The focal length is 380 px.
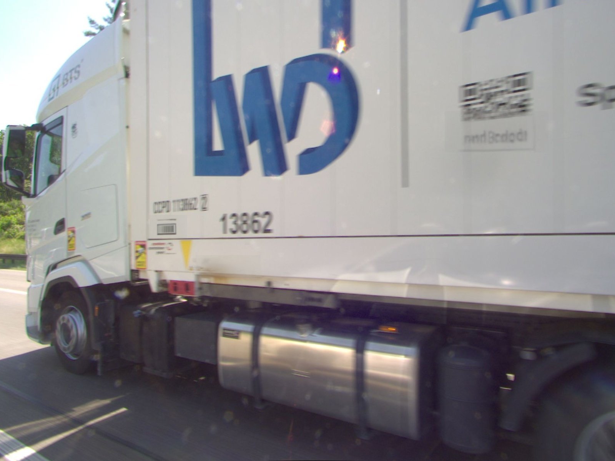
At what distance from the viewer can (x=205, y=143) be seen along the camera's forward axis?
3.06 meters

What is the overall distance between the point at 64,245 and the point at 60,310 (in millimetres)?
721

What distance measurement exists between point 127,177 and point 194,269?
129 cm

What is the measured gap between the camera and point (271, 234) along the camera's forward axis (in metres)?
2.67

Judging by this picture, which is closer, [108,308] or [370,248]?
[370,248]

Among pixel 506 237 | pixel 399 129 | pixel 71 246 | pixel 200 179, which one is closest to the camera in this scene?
pixel 506 237

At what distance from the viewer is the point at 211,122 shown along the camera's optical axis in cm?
302

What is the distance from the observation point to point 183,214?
3192 mm

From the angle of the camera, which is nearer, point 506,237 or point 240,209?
point 506,237

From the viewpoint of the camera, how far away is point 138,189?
11.7ft

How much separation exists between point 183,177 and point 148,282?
1018mm

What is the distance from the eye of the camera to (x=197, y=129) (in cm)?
309

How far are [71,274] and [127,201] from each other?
1.30m

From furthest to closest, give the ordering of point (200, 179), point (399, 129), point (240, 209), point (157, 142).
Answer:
point (157, 142) > point (200, 179) > point (240, 209) > point (399, 129)

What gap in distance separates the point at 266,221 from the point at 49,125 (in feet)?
10.9

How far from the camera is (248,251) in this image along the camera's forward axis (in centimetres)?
280

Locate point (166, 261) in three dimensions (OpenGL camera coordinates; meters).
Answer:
(-1.27, -0.27, -3.41)

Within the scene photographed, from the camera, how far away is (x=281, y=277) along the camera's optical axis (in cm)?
261

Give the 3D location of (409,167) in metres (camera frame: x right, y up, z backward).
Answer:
(0.58, 0.34, -2.16)

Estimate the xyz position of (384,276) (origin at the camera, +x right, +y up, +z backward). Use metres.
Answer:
(0.46, -0.26, -2.22)

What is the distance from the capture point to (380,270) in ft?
7.33

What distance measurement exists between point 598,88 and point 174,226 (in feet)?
9.65

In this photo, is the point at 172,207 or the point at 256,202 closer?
the point at 256,202
